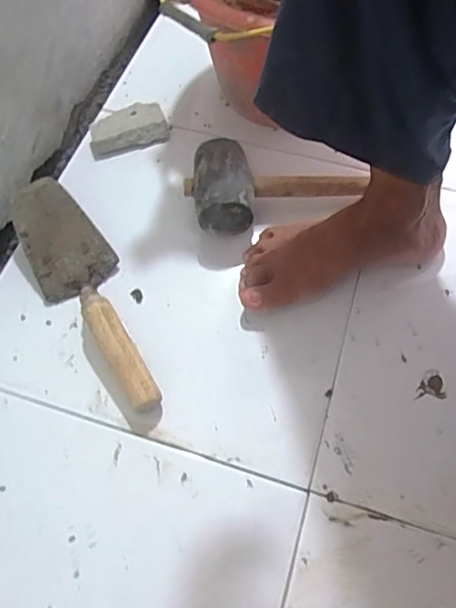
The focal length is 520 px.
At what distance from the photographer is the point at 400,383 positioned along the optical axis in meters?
0.55

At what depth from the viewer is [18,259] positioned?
62.4cm

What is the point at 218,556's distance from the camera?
487 millimetres

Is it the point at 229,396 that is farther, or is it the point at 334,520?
the point at 229,396

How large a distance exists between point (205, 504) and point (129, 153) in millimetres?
447

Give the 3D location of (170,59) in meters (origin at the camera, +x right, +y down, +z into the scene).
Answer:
(-0.089, -0.376, 0.783)

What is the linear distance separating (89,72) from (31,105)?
16.2cm

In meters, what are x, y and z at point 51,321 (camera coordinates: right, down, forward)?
(-0.197, 0.019, 0.592)

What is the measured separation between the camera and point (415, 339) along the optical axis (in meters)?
0.57

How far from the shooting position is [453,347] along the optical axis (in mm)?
560

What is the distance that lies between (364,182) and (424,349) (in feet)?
0.70

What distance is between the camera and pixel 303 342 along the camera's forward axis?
574 mm

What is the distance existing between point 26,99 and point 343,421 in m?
0.53

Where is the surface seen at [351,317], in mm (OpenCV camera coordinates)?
(139, 15, 582)

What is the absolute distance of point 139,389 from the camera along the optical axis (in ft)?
1.71

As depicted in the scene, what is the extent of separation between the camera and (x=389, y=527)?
0.49 metres

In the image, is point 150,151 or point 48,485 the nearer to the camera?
point 48,485

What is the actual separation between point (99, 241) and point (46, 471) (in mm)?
252

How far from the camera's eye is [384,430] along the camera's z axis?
0.53m

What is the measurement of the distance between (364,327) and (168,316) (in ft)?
0.72

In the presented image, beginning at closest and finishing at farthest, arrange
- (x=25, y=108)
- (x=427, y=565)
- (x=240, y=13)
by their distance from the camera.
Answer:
1. (x=427, y=565)
2. (x=240, y=13)
3. (x=25, y=108)

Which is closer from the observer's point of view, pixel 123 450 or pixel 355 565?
pixel 355 565

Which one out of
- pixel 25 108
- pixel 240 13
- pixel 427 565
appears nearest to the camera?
pixel 427 565
